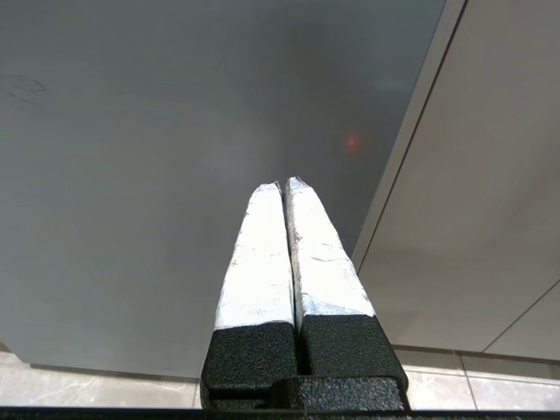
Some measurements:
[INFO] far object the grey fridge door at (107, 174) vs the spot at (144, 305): spot at (144, 305)
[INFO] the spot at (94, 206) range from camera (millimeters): 470
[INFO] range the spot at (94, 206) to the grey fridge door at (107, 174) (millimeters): 57
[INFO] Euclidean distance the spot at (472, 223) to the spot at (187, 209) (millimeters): 443
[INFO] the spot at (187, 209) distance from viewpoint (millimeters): 479
